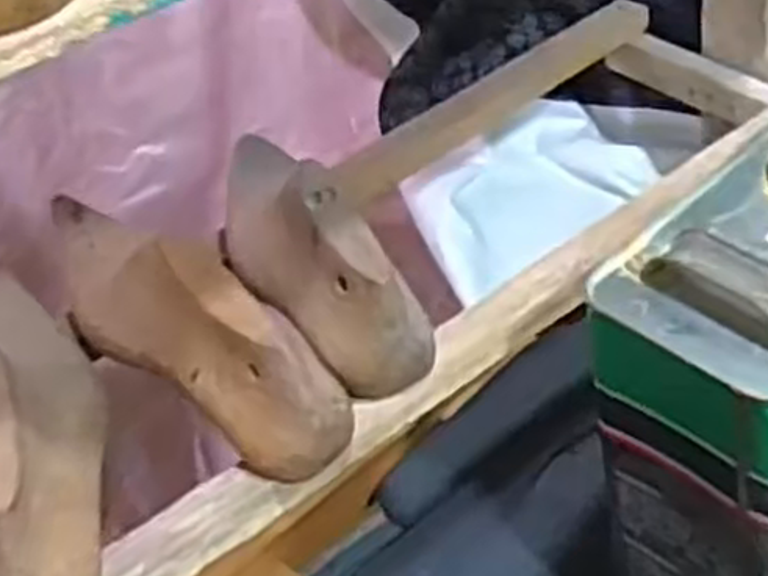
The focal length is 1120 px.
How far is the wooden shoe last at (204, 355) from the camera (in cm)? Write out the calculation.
Edge pixels: (52, 210), (352, 437)
Actual span ≈ 18.5 cm
Span in pixels = √((352 − 52)² + (437 − 210)²) = 376 px
Depth = focal length × actual span ÷ span in pixels = 1120 × 18.5 ÷ 376 = 55.1 cm
